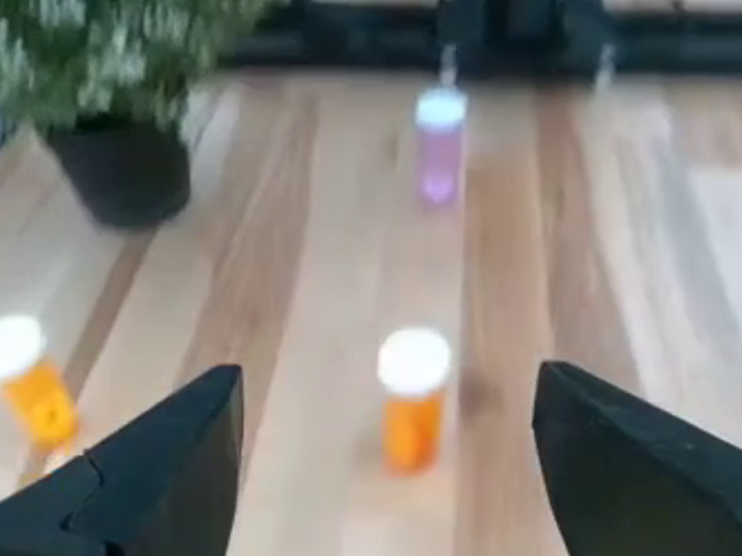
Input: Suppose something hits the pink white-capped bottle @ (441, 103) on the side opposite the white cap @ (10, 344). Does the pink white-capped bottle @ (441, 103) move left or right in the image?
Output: left
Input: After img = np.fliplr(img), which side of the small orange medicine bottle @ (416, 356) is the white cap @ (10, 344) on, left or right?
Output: right
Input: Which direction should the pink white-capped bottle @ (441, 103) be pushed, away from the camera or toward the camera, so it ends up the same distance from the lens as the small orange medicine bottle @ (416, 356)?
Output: toward the camera
